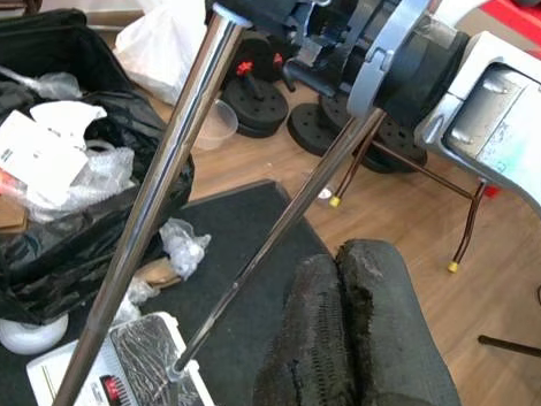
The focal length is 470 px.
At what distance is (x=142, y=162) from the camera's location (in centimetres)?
87.8

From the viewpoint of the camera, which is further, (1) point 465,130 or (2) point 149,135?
(2) point 149,135

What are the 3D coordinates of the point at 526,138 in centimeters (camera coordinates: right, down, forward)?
(11.3, -2.8, 19.5)

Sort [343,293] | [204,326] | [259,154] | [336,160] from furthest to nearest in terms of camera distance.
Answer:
[259,154]
[204,326]
[336,160]
[343,293]

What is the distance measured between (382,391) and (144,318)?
80.2cm

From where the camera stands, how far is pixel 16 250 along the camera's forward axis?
693 millimetres

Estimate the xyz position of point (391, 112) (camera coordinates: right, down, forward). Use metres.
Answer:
(0.060, -0.045, 0.223)

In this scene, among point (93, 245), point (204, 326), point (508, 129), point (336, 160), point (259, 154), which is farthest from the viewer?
point (259, 154)

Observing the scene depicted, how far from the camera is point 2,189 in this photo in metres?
0.774

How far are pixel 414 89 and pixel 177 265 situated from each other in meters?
0.777

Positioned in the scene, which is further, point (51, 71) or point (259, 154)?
point (259, 154)

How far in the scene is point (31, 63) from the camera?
2.823 feet

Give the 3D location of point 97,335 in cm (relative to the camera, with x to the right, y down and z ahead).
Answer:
(-13.6, 10.5, 38.6)

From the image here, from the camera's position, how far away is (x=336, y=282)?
8.7cm

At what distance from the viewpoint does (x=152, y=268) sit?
0.912 meters

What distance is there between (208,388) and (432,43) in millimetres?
792

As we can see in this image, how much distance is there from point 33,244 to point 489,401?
1052 mm

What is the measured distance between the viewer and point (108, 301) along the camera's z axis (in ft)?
1.196

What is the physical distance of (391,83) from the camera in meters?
0.209

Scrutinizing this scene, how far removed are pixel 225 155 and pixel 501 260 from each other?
3.023 feet

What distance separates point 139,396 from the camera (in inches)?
29.49

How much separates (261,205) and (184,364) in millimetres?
468
